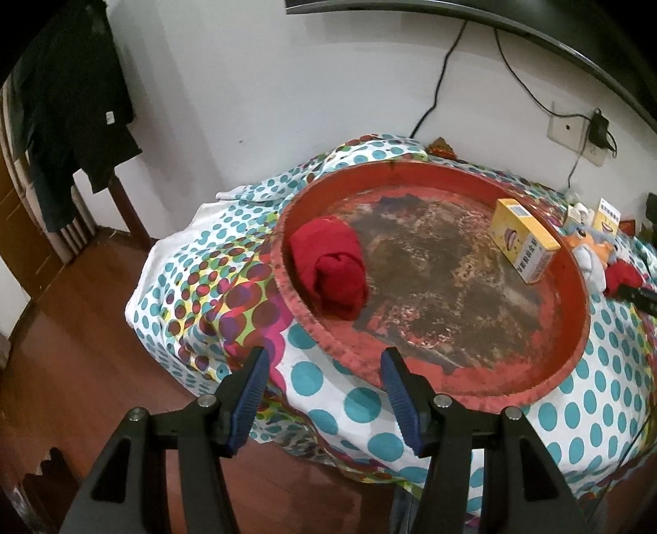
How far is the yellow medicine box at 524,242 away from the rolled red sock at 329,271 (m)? 0.206
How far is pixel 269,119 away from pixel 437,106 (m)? 0.391
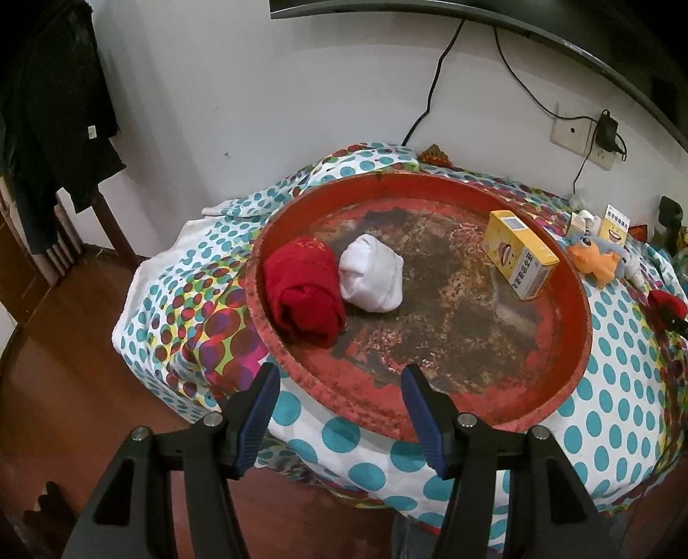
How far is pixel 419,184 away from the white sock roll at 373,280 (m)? 0.208
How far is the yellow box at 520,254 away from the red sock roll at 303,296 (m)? 0.203
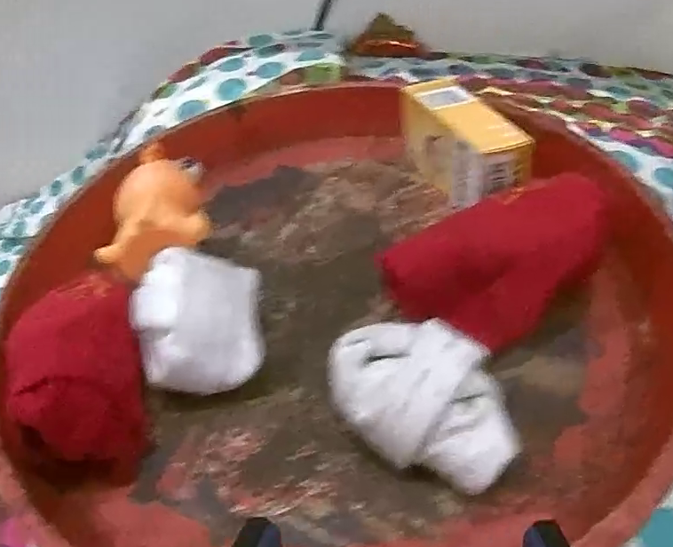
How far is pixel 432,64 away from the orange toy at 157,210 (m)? 0.312
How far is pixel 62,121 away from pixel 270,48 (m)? 0.313
